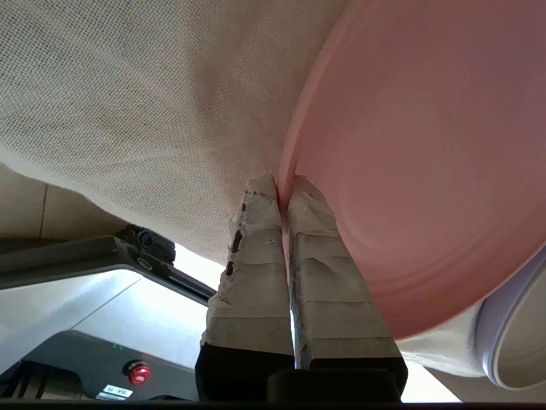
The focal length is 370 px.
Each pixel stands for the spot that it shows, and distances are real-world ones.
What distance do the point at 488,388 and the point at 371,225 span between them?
36.1 cm

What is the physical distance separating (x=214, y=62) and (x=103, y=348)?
1.344ft

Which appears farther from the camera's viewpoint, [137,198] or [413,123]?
[413,123]

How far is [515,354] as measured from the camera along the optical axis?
14.04 inches

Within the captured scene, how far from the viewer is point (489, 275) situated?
0.22 metres

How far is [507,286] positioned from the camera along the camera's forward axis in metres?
0.27

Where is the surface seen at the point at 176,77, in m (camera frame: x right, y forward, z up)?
(-0.030, 0.114, 0.040)

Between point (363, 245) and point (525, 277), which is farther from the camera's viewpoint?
point (525, 277)

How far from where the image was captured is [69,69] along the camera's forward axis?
10.2cm

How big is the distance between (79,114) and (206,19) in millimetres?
48

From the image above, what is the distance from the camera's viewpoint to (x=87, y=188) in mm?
130

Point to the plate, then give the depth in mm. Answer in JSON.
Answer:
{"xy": [454, 159], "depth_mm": 198}

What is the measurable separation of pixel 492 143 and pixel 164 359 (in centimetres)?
44.0

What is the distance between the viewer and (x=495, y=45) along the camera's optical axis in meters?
0.18

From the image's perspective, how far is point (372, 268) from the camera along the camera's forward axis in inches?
7.93

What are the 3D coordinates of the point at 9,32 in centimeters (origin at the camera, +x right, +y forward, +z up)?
(-6.9, 9.2, 4.5)

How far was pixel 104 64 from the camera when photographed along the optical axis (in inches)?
4.12

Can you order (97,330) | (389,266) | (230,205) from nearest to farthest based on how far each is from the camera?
1. (230,205)
2. (389,266)
3. (97,330)
